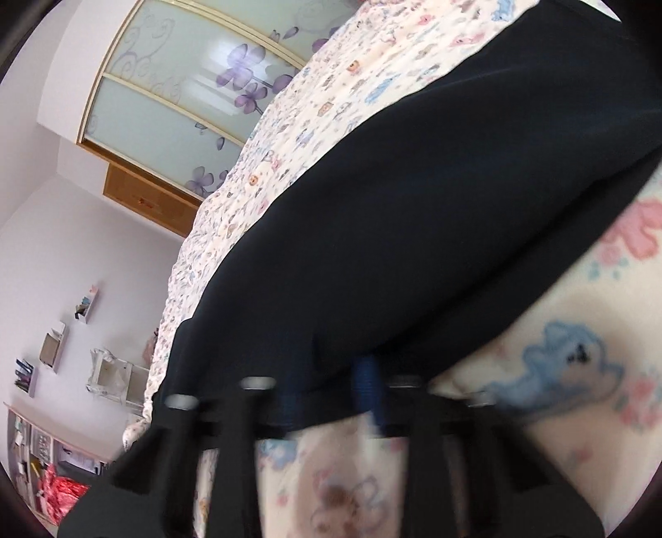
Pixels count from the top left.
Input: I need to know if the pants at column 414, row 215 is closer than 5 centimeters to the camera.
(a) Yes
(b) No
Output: (b) No
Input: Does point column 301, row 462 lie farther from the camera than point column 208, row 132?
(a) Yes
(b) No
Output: (b) No
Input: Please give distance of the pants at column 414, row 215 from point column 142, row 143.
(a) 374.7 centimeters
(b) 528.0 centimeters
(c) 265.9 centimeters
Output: (c) 265.9 centimeters
